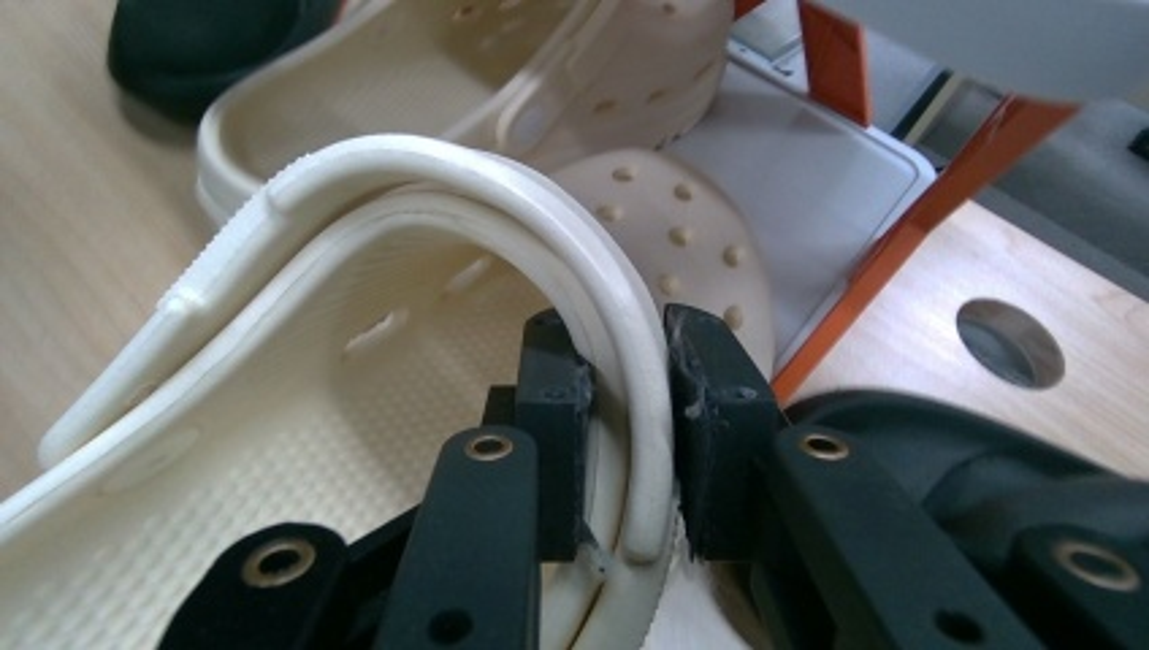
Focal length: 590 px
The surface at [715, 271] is 74 mm above the table.
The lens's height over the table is 196 mm.
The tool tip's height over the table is 102 mm.
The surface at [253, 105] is 61 mm above the table.
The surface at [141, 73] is 23 mm above the table.
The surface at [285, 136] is 49 mm above the table.
